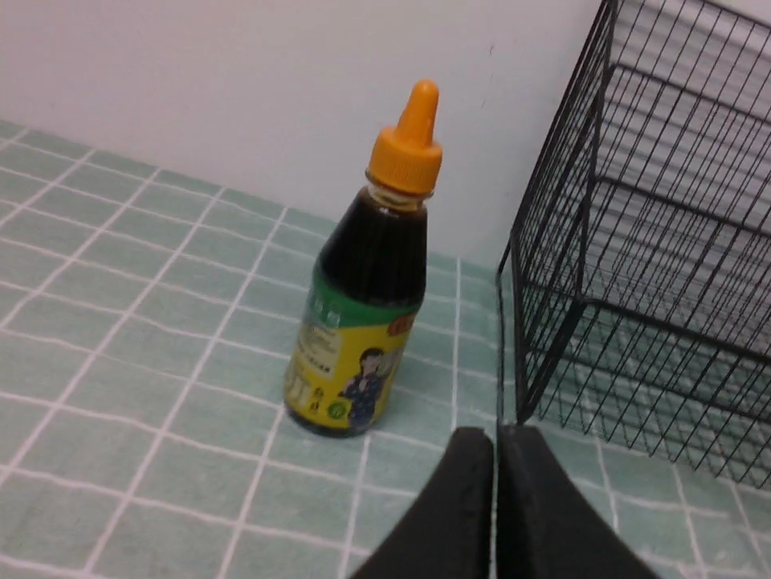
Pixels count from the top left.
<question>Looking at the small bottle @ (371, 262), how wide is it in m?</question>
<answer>It's about 0.050 m across.</answer>
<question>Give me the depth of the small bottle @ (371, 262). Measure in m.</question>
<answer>Looks like 0.339 m.</answer>
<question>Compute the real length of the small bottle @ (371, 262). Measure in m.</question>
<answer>I'd guess 0.186 m.</answer>
